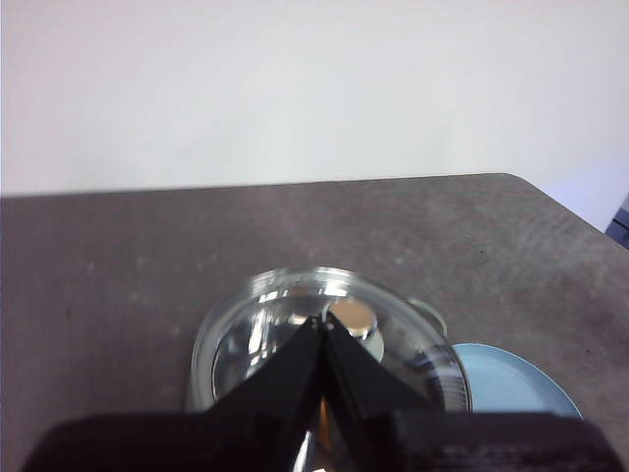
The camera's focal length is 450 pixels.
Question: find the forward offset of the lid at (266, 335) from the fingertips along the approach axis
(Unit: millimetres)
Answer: Roughly 272 millimeters.

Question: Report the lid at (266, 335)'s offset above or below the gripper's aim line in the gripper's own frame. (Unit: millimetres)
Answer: Down: 180 millimeters.

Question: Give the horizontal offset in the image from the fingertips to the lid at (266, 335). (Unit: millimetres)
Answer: Left: 56 millimeters.

